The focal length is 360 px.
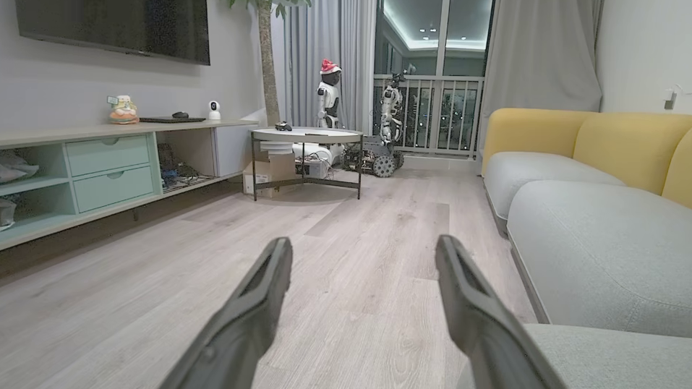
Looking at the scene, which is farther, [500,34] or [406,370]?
[500,34]

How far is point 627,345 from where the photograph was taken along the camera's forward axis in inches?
17.86

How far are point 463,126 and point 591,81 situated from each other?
118.7cm

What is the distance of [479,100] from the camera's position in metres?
3.596

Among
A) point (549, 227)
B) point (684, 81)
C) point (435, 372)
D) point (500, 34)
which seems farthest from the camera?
point (500, 34)

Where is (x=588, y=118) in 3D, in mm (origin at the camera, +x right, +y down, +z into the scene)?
(1641, -509, 2347)

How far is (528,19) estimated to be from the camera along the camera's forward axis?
10.234 feet

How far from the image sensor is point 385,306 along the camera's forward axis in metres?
1.193

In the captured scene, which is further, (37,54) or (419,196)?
(419,196)

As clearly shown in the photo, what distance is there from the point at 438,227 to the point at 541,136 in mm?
1221

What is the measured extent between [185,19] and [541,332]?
2.493 m

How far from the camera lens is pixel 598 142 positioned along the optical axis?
206.8cm

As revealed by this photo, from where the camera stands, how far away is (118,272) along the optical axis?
1.401 meters

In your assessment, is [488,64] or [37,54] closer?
[37,54]

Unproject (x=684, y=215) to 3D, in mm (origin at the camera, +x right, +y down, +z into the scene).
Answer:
(1004, 64, 1011)

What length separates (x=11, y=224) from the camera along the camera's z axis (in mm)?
1384

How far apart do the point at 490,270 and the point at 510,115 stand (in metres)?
1.584

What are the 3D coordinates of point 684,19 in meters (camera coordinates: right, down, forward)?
(1.857, -0.964, 1.834)

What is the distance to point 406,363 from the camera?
3.055ft

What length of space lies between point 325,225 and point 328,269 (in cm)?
51.6

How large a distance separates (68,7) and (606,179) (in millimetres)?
2530

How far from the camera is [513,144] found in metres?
2.608

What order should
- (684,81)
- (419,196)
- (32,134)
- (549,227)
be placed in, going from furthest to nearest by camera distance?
(419,196) > (684,81) > (32,134) > (549,227)
